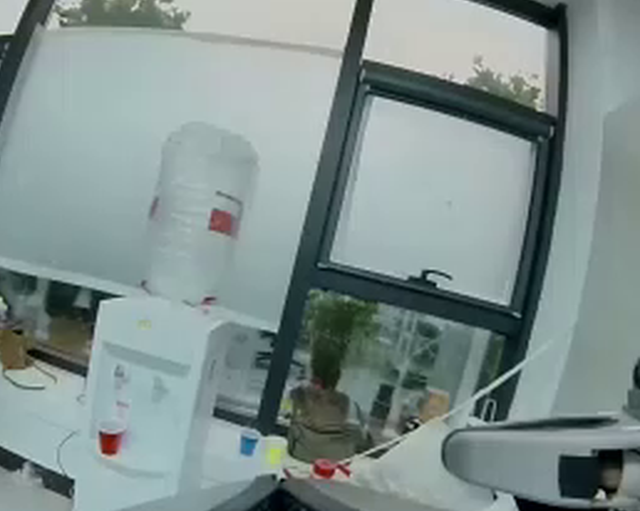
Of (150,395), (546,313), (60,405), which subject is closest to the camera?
(150,395)

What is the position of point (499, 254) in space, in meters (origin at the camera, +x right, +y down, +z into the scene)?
(0.755, -0.016, 1.531)

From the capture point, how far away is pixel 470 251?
5.012 ft

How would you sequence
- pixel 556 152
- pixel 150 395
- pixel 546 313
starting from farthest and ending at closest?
pixel 556 152 > pixel 546 313 > pixel 150 395

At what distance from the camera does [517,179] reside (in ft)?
5.128

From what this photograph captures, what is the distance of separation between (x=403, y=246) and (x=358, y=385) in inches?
23.58

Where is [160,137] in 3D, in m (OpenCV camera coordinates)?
(-0.682, -0.529, 1.528)

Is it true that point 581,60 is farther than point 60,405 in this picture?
Yes

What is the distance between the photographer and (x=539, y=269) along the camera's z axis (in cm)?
146.9

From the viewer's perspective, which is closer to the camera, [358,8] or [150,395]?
[150,395]

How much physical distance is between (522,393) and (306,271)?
98.5cm

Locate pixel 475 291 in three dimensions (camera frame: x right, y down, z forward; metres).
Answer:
(0.643, 0.139, 1.514)

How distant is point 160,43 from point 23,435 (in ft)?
5.956

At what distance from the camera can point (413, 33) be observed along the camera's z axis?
1621 mm

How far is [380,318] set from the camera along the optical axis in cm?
151.9

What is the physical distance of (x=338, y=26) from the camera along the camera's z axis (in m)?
1.621

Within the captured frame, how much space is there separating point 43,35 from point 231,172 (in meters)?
1.693

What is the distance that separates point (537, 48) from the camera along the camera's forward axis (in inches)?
65.08

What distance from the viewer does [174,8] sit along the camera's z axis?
163.2 cm

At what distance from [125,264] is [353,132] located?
1.111 meters

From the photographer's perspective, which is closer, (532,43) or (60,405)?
(60,405)

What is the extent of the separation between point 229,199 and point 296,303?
0.585 m

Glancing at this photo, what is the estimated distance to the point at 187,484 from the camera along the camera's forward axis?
0.889 metres
